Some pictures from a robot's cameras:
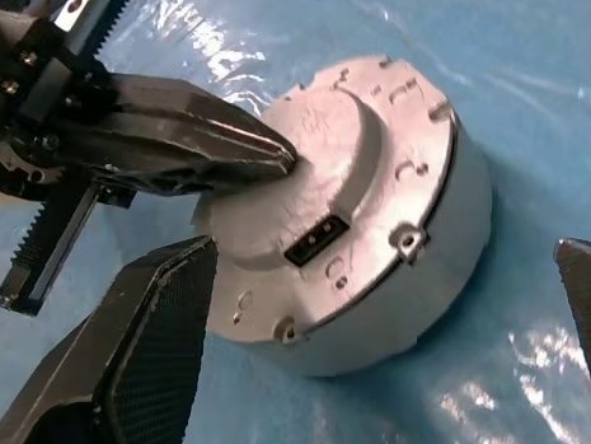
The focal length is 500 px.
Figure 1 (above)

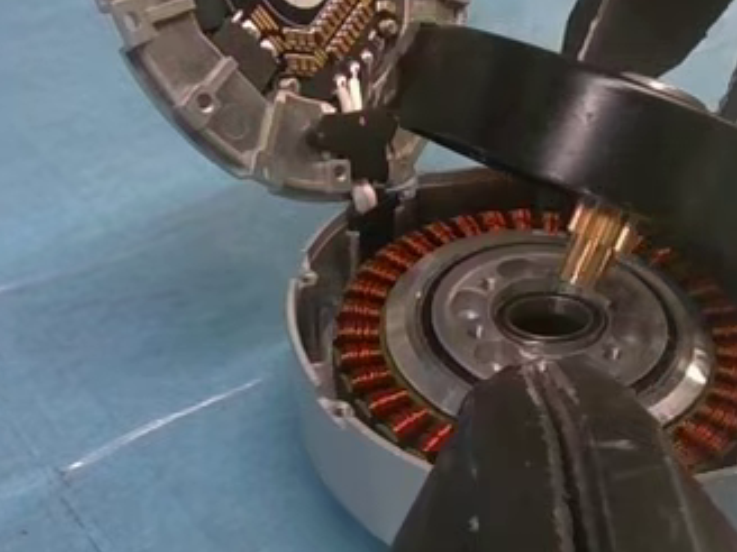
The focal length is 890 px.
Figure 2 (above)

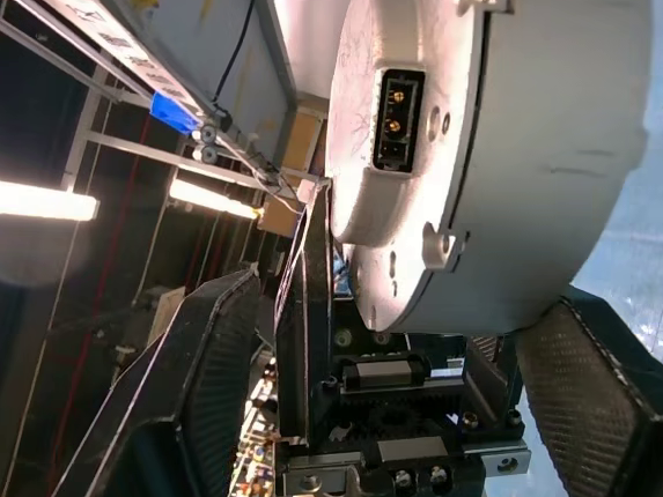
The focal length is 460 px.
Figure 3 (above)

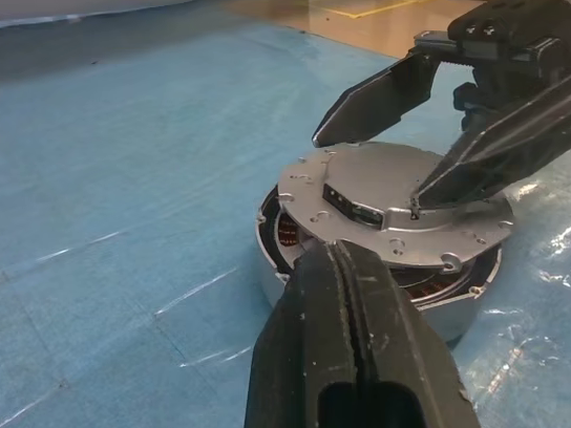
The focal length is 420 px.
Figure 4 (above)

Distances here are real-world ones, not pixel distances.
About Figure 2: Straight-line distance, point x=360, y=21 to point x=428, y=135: 5.8 cm.
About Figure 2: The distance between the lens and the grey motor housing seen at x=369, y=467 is 13.4 cm.
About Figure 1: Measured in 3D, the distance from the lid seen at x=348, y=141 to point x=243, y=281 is 4.6 cm.
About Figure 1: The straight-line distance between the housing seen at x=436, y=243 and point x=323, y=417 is 6.2 cm.
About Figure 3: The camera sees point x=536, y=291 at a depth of 7.6 cm.
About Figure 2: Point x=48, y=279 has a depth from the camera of 21.3 cm.
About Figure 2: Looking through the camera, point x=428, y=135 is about 13.3 cm away.
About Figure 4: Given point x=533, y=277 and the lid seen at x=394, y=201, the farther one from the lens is point x=533, y=277.
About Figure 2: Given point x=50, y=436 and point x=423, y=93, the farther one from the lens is point x=50, y=436.
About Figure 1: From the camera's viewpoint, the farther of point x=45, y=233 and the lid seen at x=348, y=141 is point x=45, y=233.
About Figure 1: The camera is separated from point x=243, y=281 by 13.5 cm.
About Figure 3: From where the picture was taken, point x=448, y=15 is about 6.6 cm away.
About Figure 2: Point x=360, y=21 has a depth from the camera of 18.1 cm.
